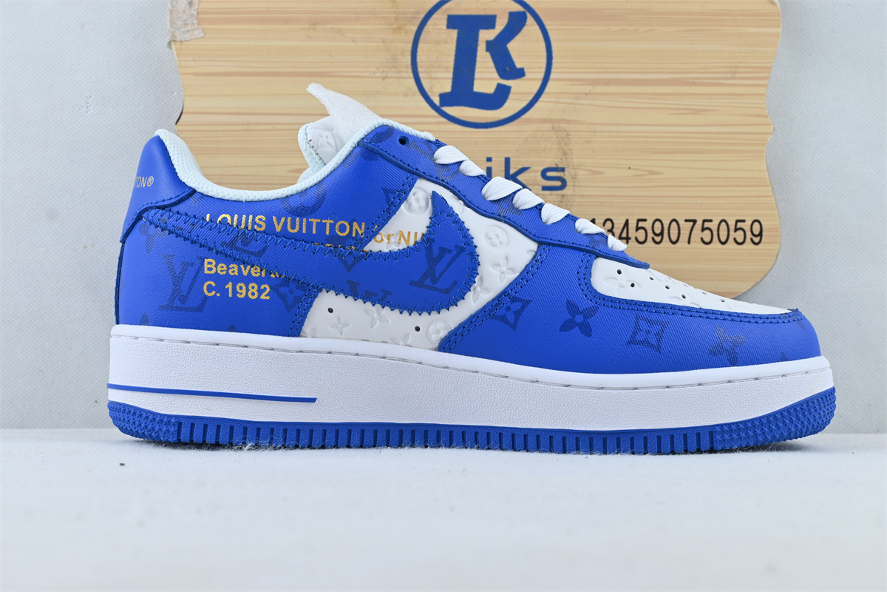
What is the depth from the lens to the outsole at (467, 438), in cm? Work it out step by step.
Opposite edges: (120, 429), (829, 420)
Actual span across the line of sight ≈ 29.4 cm
Span in pixels = √((829 − 120)² + (429 − 420)²) = 709 px
Focal length ≈ 1260 px
Distance = focal length × actual span ÷ span in pixels = 1260 × 29.4 ÷ 709 = 52.2 cm
